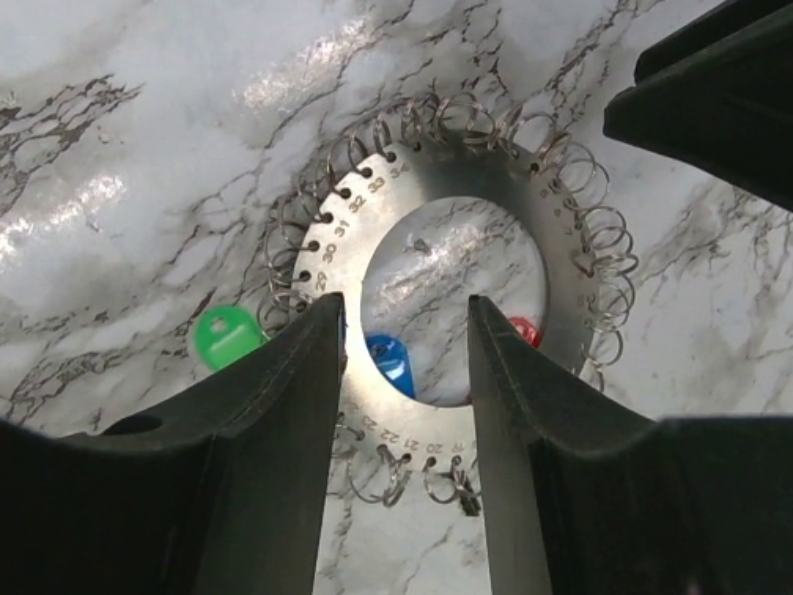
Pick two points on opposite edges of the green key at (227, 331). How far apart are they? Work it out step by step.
True span ≈ 2.3 cm
Endpoints: (196, 350), (253, 317)
Apparent span = √((253 − 196)² + (350 − 317)²) = 66 px
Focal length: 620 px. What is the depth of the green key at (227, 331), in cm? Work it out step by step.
Distance = focal length × true span / apparent span = 620 × 2.3 / 66 = 21.6 cm
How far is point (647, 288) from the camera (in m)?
0.297
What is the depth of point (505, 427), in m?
0.077
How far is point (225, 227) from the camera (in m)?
0.222
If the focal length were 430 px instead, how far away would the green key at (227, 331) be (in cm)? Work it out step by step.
Distance = focal length × true span / apparent span = 430 × 2.3 / 66 = 15.0 cm
